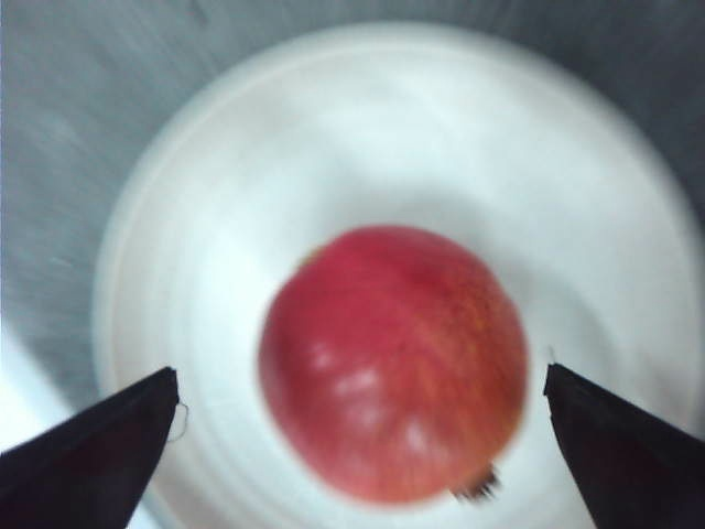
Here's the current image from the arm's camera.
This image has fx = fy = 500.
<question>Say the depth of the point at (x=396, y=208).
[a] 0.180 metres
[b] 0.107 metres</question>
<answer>a</answer>
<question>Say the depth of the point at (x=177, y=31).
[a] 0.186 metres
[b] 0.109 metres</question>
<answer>a</answer>
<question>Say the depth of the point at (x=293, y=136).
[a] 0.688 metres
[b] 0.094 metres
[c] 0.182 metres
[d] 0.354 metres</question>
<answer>c</answer>
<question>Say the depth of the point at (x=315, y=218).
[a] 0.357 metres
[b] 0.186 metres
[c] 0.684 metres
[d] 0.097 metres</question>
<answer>b</answer>
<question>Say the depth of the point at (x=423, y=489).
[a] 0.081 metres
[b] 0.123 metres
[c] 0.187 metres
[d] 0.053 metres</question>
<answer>b</answer>
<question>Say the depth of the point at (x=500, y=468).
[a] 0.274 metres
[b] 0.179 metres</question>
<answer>b</answer>
